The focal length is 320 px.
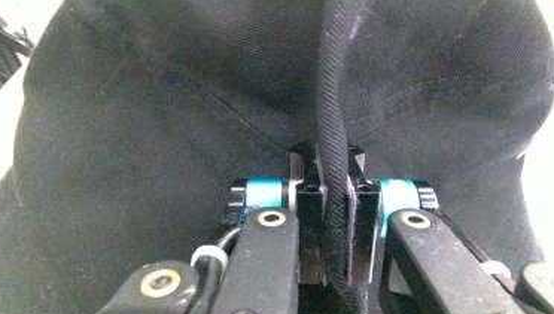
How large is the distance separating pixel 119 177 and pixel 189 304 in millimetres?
119

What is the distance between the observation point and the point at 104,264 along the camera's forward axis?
0.502 ft

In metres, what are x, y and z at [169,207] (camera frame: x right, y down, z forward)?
(-0.050, 0.024, 0.153)

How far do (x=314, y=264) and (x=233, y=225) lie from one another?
2.6 centimetres

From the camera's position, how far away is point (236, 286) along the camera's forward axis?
56mm

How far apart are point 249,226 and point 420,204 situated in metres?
0.046

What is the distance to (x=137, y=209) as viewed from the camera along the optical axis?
0.508 ft

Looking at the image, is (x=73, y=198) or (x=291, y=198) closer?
(x=291, y=198)

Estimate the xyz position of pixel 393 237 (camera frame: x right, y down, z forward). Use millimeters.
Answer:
(26, 18, 71)

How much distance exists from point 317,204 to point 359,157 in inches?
1.01

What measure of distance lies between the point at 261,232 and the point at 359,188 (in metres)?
0.031

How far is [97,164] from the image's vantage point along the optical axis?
0.159 metres

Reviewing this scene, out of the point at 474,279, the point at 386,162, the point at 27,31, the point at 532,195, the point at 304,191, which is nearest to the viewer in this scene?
the point at 474,279

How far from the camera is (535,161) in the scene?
255mm

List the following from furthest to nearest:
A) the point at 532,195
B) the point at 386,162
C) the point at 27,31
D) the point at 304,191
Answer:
the point at 27,31
the point at 532,195
the point at 386,162
the point at 304,191

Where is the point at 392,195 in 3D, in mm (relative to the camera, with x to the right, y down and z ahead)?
(31, 10, 85)

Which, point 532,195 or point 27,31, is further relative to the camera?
point 27,31

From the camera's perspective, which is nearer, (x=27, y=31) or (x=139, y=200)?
(x=139, y=200)

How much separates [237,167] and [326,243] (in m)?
0.075

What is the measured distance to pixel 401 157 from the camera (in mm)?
153

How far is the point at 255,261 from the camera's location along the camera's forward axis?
6.2 cm

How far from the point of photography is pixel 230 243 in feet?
0.246

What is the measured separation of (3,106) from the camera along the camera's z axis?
0.805 feet
